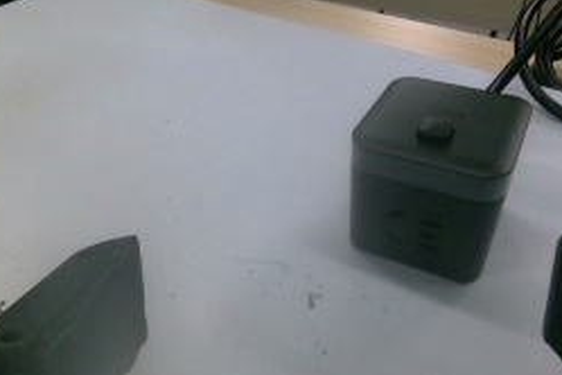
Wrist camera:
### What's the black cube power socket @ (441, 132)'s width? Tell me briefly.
A gripper closing on the black cube power socket @ (441, 132) needs an opening of about 5.6cm.

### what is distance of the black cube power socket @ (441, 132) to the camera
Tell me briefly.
Measured from the camera, the black cube power socket @ (441, 132) is 17.9cm away.

